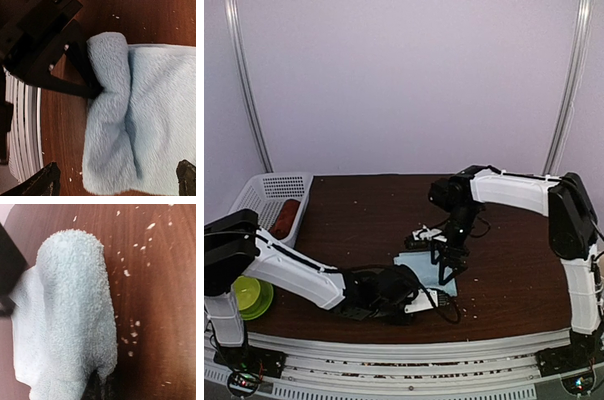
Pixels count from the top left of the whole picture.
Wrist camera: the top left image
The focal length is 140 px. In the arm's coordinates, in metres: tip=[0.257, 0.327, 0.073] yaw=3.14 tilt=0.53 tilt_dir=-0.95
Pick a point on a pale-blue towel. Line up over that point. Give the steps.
Pale-blue towel: at (168, 114)
Going straight down, the gripper lands at: (132, 150)
Error right in the picture ≈ 0.035 m
Error up in the picture ≈ 0.036 m
Picture right, in the arm's axes = (cos(yaw), sin(yaw)) = (cos(3.14), sin(3.14)) = (-1.000, 0.002)
Picture up, in the arm's axes = (-sin(yaw), cos(yaw)) = (-0.002, -1.000)
Move = error right × picture right + error up × picture up = 0.035 × (-1.000, 0.002) + 0.036 × (-0.002, -1.000) = (-0.035, -0.036) m
New position = tip + move = (0.257, 0.327) + (-0.035, -0.036) = (0.222, 0.291) m
Distance to move = √((-0.035)² + (-0.036)²) = 0.050 m
Lined up already (within 0.02 m)? 0.050 ≥ 0.02, so no
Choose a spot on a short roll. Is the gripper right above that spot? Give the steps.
Short roll: at (106, 110)
Going straight down, the gripper lands at: (132, 150)
Error right in the picture ≈ -0.018 m
Error up in the picture ≈ 0.043 m
Picture right, in the arm's axes = (cos(yaw), sin(yaw)) = (cos(3.14), sin(3.14)) = (-1.000, 0.002)
Picture up, in the arm's axes = (-sin(yaw), cos(yaw)) = (-0.002, -1.000)
Move = error right × picture right + error up × picture up = -0.018 × (-1.000, 0.002) + 0.043 × (-0.002, -1.000) = (0.018, -0.043) m
New position = tip + move = (0.257, 0.327) + (0.018, -0.043) = (0.275, 0.284) m
Distance to move = √(0.018² + (-0.043)²) = 0.047 m
Lined up (within 0.02 m)? 0.047 ≥ 0.02, so no
